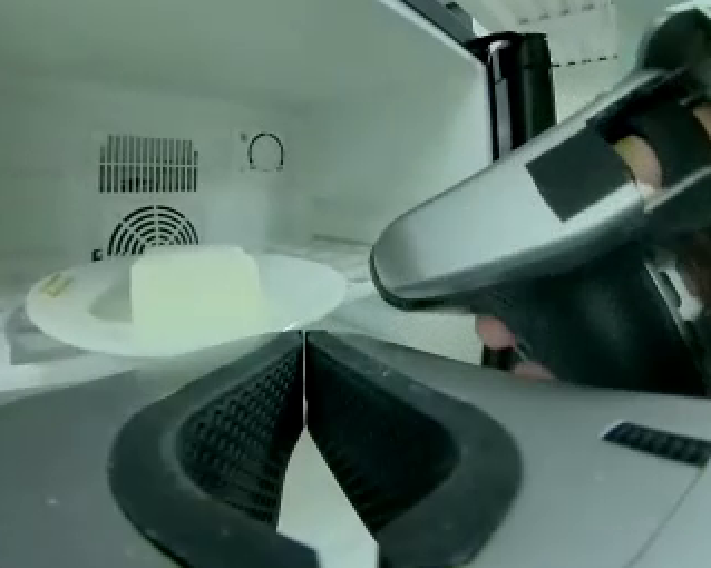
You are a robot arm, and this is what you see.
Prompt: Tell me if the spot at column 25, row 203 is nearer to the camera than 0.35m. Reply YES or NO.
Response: YES

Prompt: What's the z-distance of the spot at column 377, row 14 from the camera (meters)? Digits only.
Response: 0.139

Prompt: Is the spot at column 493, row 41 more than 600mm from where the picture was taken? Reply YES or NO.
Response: NO

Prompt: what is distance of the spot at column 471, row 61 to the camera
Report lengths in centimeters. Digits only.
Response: 21.3

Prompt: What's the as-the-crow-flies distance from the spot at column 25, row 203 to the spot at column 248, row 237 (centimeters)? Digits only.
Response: 21.6

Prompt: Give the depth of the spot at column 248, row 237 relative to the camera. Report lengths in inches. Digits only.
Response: 13.8

